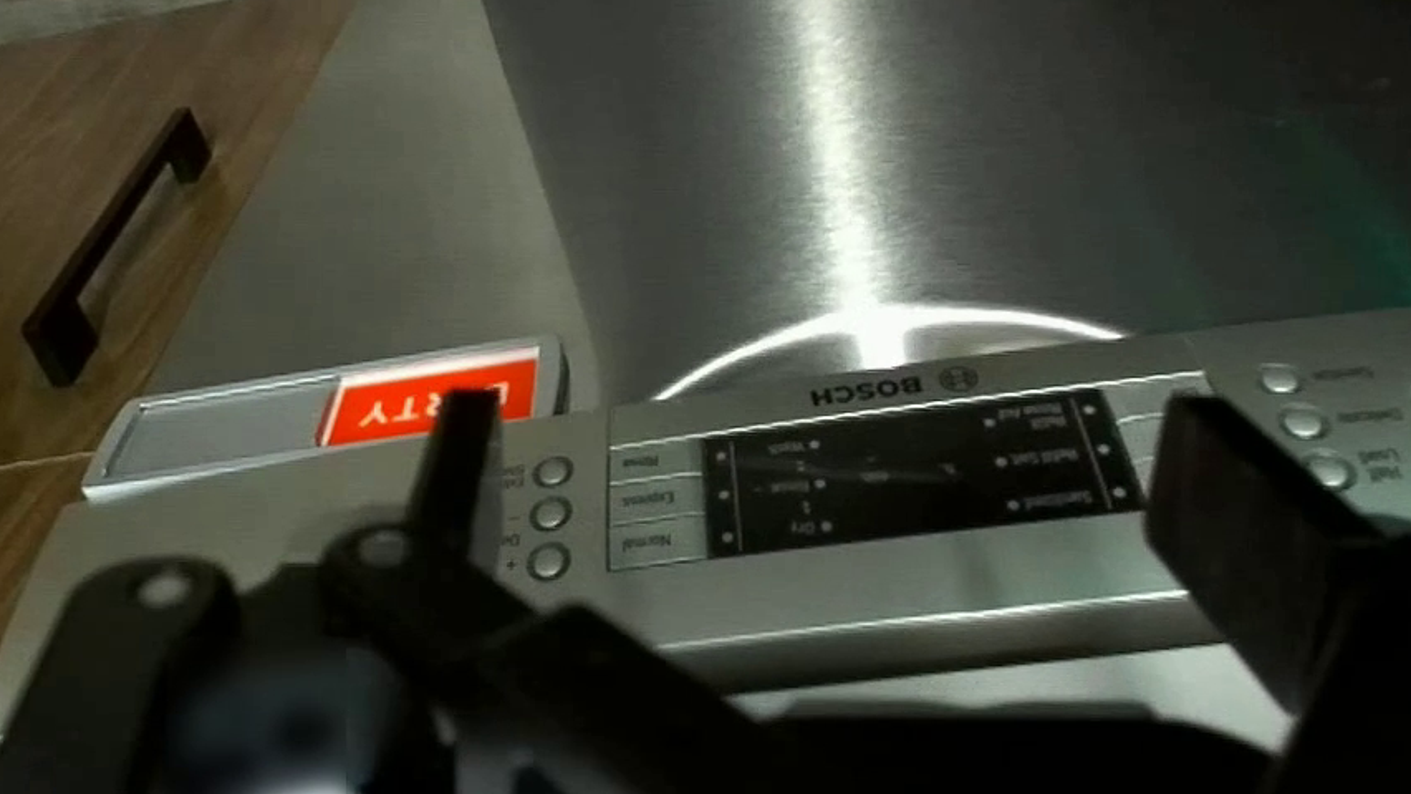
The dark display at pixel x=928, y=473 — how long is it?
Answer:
about 12.1 cm
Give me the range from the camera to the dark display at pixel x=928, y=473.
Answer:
about 35.5 cm
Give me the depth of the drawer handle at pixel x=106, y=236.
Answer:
about 60.4 cm
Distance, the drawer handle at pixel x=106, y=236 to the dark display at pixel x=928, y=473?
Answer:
about 43.0 cm
